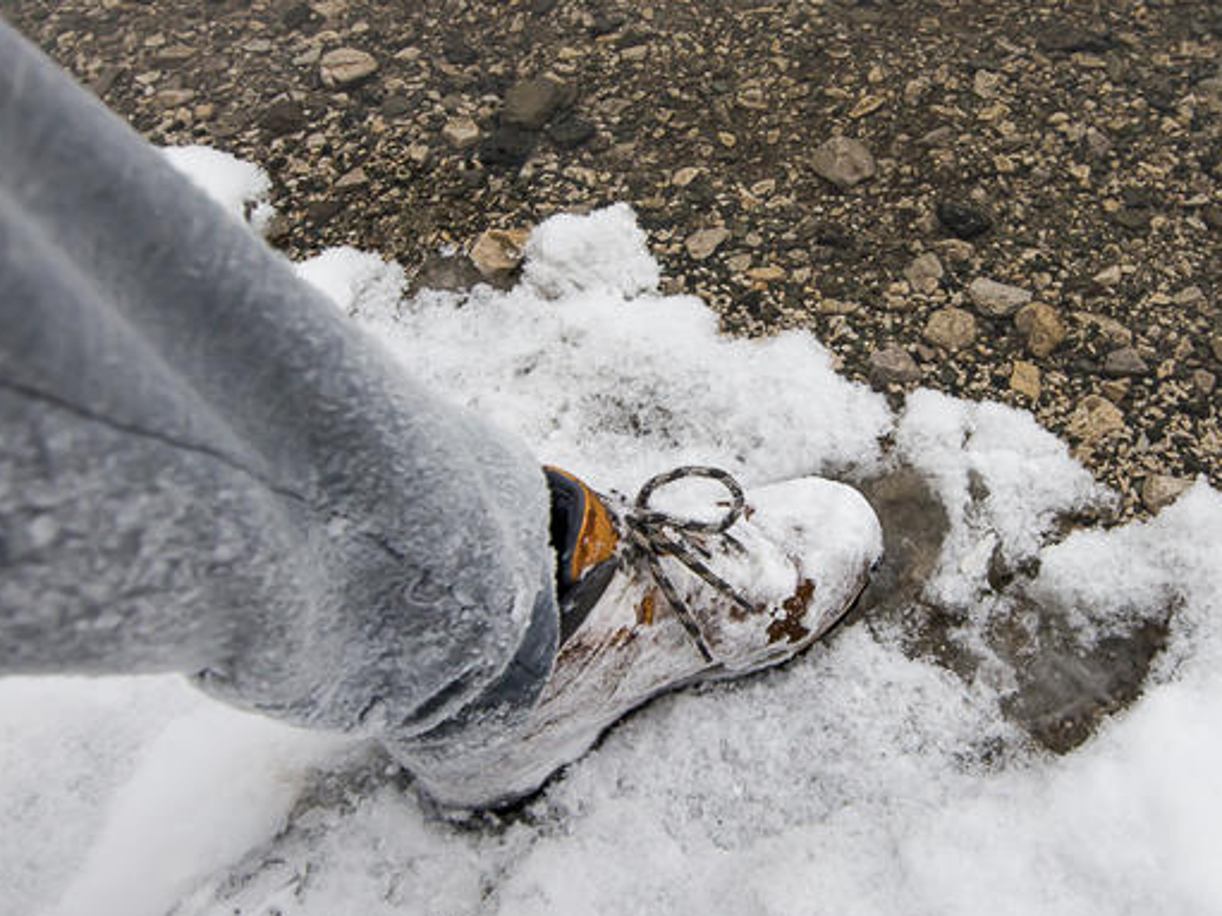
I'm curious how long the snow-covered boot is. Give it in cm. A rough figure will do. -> That's around 27 cm.
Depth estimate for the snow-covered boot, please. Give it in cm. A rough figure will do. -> About 62 cm from the camera.
